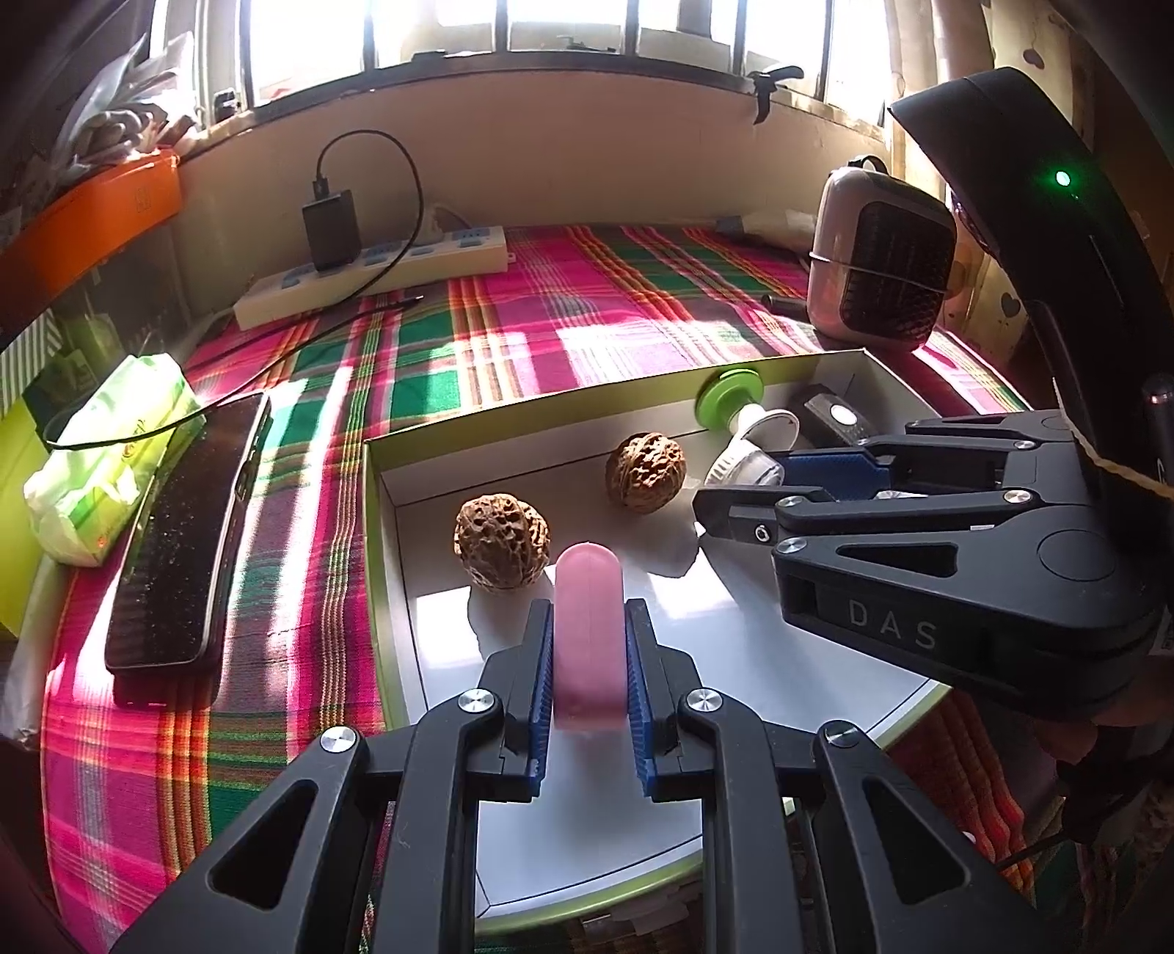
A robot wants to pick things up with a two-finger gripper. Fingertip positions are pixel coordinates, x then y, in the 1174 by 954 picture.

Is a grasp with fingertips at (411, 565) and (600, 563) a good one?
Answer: No

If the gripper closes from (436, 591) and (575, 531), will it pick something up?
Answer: Yes

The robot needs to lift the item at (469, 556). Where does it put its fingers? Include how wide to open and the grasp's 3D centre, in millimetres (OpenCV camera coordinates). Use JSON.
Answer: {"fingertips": [[429, 581], [583, 548]], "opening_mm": 52, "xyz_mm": [-26, 22, 144]}

